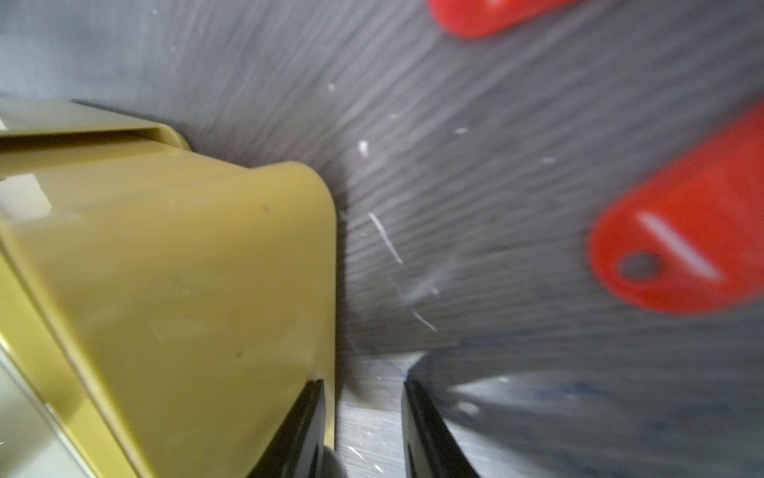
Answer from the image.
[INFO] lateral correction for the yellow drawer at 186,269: Left
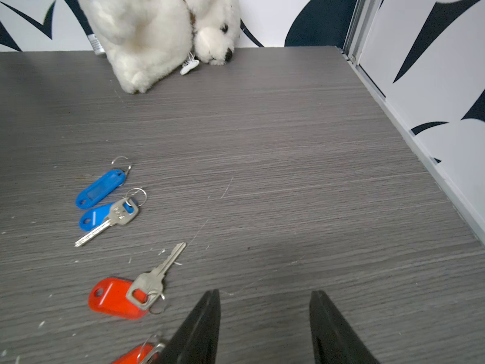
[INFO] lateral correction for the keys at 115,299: Left
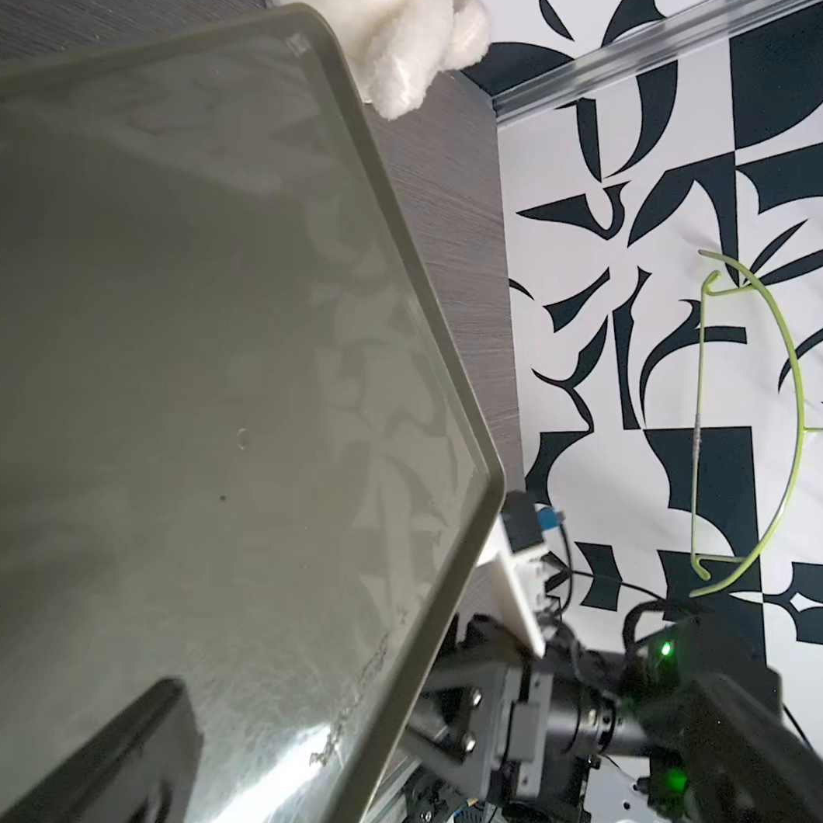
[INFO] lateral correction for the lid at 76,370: Left
